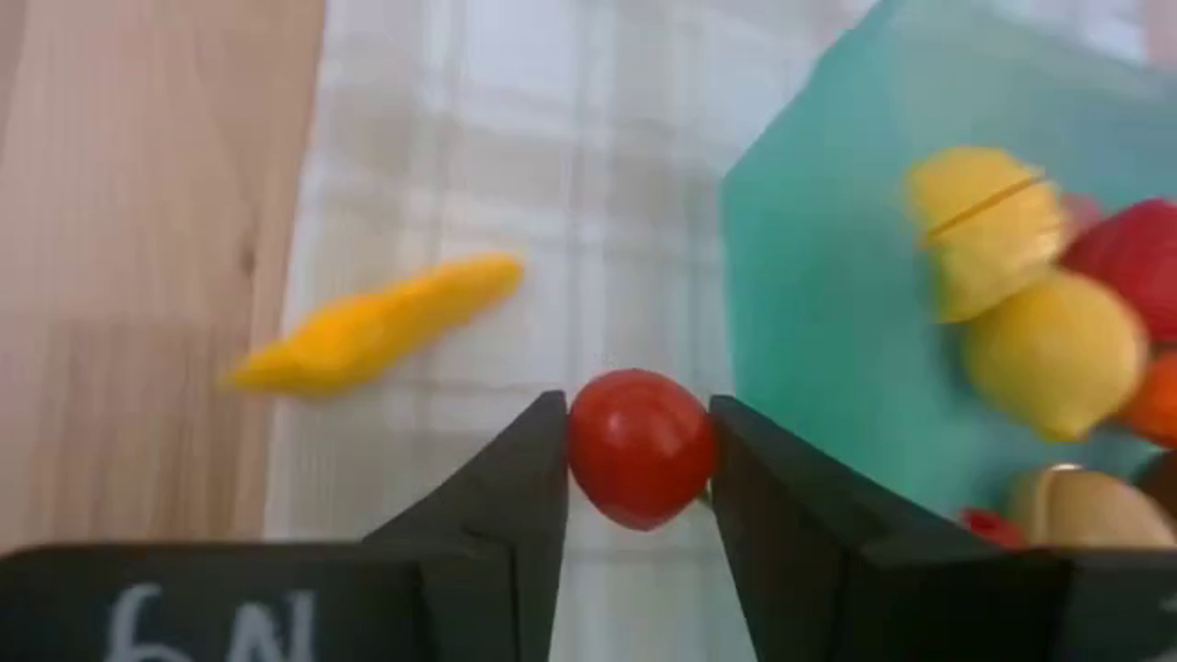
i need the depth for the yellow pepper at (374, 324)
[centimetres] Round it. Roughly 12 cm from the viewpoint.
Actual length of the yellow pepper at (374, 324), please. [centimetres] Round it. Best guess, 6 cm.
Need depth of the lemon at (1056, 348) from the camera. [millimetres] I'd say 171 mm.
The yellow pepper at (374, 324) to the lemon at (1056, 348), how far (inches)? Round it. It comes to 7 in.
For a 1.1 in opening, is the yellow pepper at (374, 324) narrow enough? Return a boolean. True
